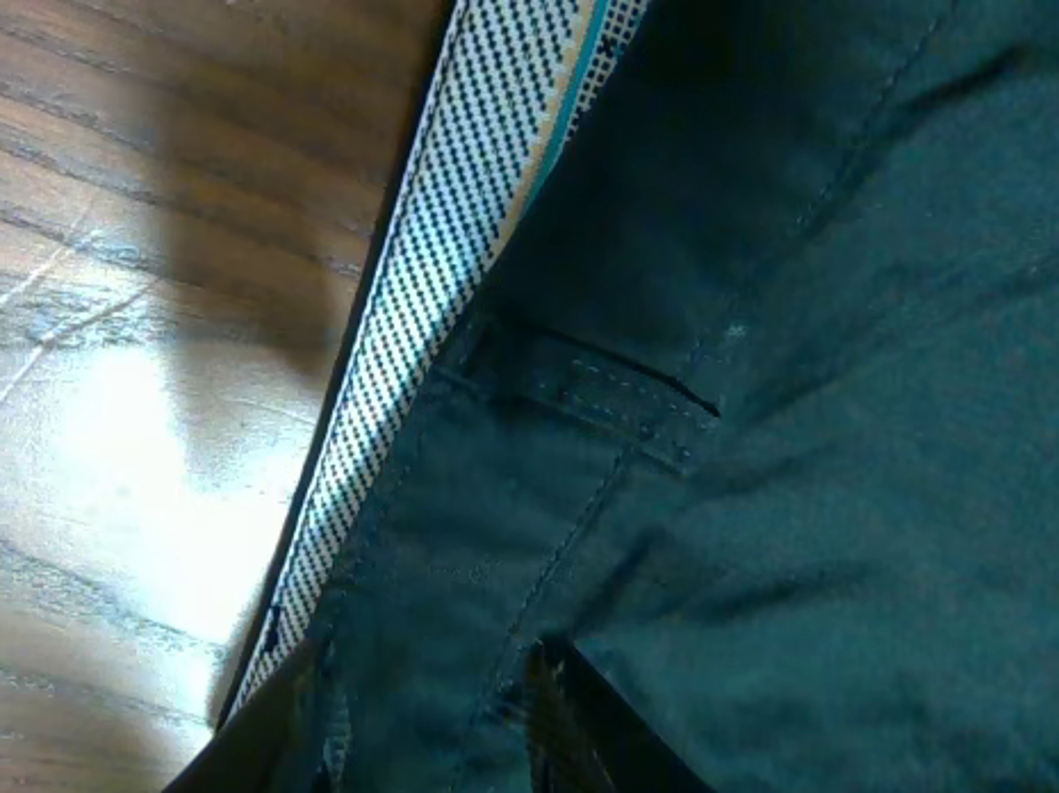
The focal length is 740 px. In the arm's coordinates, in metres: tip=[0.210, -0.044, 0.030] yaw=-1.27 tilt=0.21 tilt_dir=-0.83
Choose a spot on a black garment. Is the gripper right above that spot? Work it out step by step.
Black garment: at (773, 468)
Going straight down, the gripper lands at: (388, 513)
Gap right in the image ≈ 0.075 m
Gap up in the image ≈ 0.005 m
Image right, in the arm's axes = (cos(yaw), sin(yaw)) = (cos(-1.27), sin(-1.27)) = (0.296, -0.955)
Image up, in the arm's axes = (-sin(yaw), cos(yaw)) = (0.955, 0.296)
Move = gap right × image right + gap up × image up = 0.075 × (0.296, -0.955) + 0.005 × (0.955, 0.296) = (0.027, -0.070) m
Target = tip + move = (0.210, -0.044) + (0.027, -0.070) = (0.237, -0.114) m
Length of the move = √(0.027² + (-0.070)²) = 0.075 m
Lined up (within 0.02 m)? 0.075 ≥ 0.02, so no
